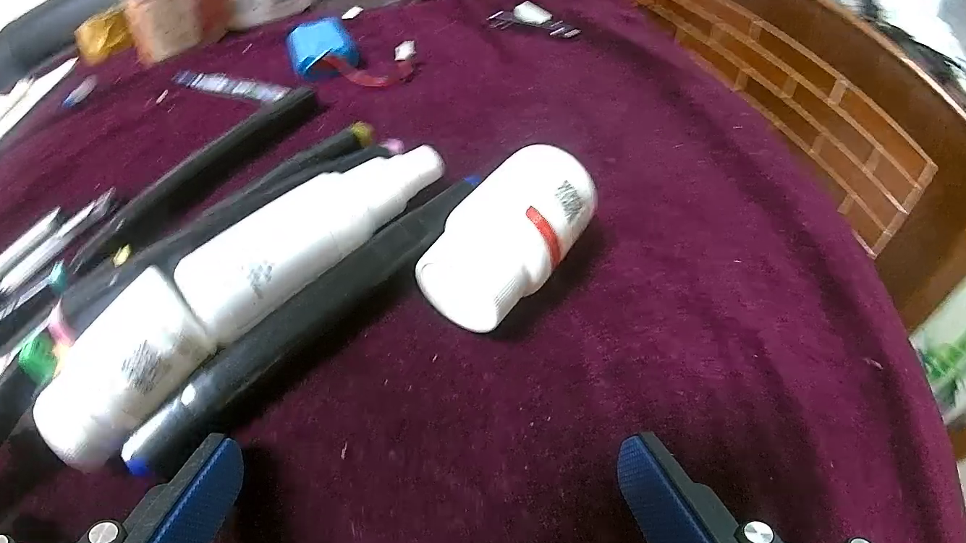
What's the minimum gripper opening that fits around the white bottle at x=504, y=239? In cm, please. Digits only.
3.2
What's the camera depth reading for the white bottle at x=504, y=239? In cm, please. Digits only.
11.7
